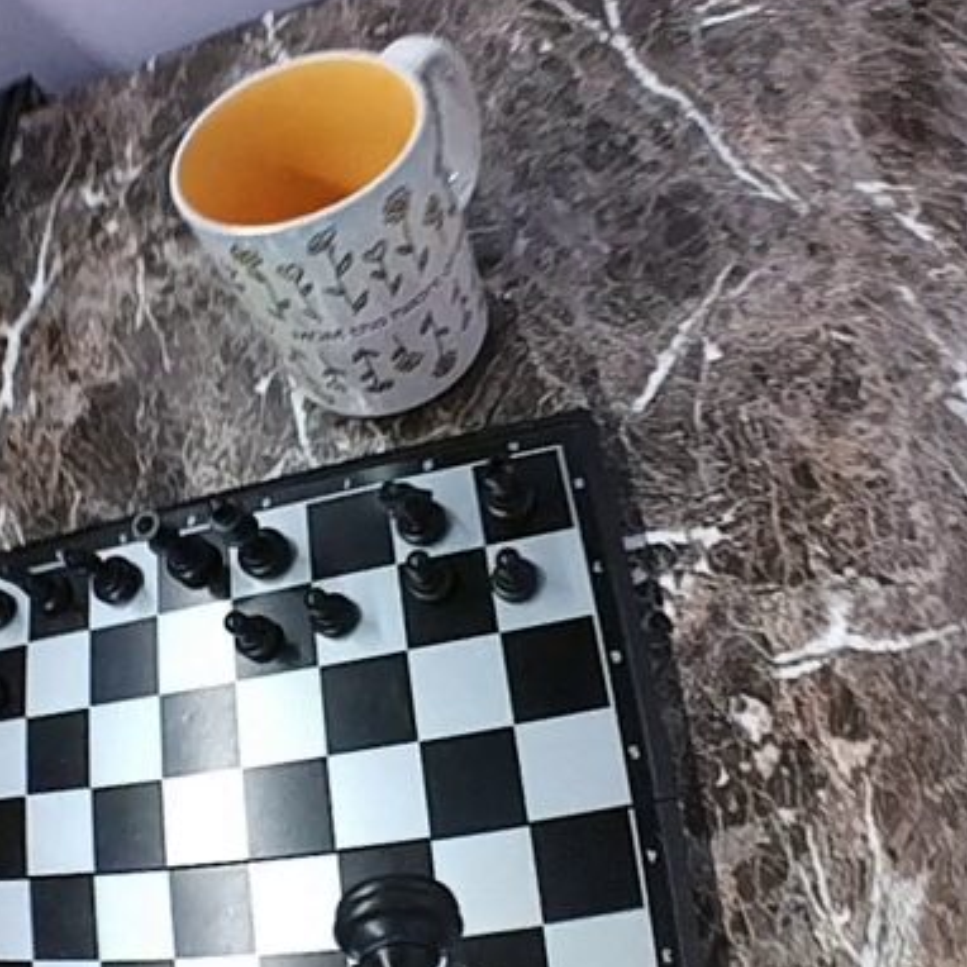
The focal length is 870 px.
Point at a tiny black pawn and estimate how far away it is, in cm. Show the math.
Position in the image: (259, 639)
Endpoints: (223, 621), (280, 650)
Apparent size = √((280 − 223)² + (650 − 621)²) = 64 px
Physical size ≈ 2.3 cm
Distance = focal length × physical size / apparent size = 870 × 2.3 / 64 = 31.3 cm
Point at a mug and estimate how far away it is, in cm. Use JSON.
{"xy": [327, 173], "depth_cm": 29.6}
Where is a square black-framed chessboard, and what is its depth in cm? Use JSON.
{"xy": [180, 798], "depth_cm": 29.3}
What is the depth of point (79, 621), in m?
0.329
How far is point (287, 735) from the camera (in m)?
0.291
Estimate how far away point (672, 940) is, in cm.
23.9
